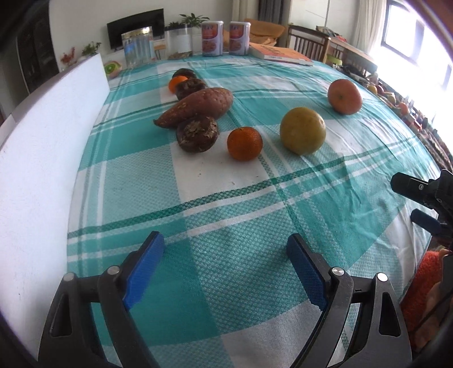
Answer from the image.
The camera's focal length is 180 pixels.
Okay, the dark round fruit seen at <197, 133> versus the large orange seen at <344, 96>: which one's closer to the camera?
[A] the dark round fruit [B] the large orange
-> A
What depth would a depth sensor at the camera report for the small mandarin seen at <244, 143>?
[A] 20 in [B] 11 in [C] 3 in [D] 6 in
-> D
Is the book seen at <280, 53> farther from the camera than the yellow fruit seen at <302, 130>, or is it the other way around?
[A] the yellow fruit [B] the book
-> B
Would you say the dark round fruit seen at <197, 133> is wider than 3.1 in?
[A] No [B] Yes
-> A
